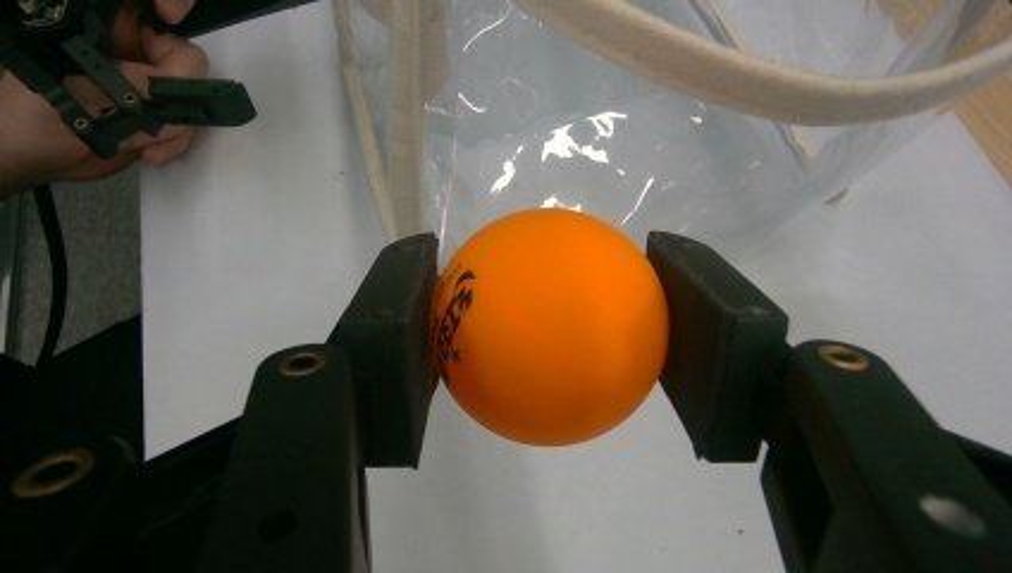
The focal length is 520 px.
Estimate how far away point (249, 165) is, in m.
0.335
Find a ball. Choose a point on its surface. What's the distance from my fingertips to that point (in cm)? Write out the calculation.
Where the fingertips would meet: at (546, 316), depth ~ 11.2 cm
Ball: at (550, 325), depth ~ 8.3 cm
Forward = object depth - fingertip depth = 8.3 - 11.2 = -2.9 cm
Right of the fingertips ~ -0.2 cm
Down from the fingertips ~ 0.0 cm
Distance = sqrt(forward**2 + right**2 + down**2) = sqrt((-2.9)**2 + (-0.2)**2 + 0.0**2) = 2.9 cm
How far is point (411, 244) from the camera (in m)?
0.106
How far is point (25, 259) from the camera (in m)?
1.188
